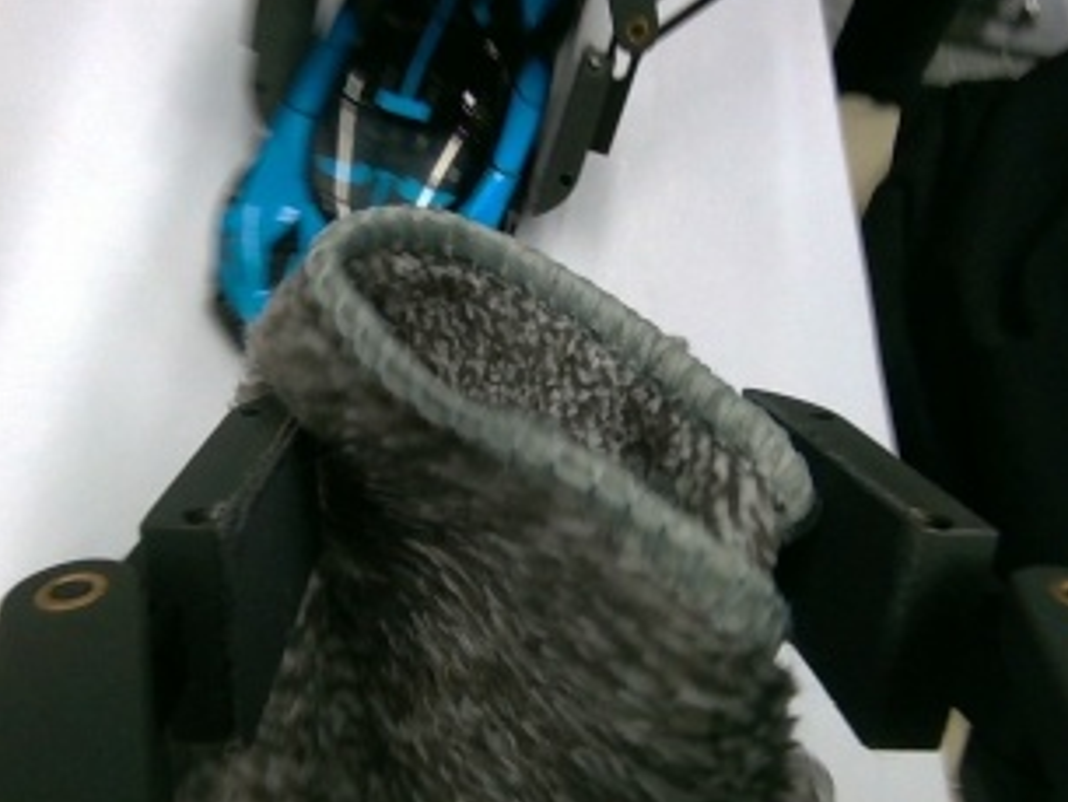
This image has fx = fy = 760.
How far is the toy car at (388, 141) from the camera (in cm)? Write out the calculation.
True size ≈ 6.3 cm
Edges: (287, 89), (514, 207)
Size in pixels = √((514 - 287)² + (207 - 89)²) = 256 px
Distance from the camera = focal length × true size / size in pixels = 760 × 6.3 / 256 = 18.7 cm
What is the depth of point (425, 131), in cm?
18.9
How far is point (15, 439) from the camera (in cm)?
17.7
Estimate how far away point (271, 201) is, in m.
0.181
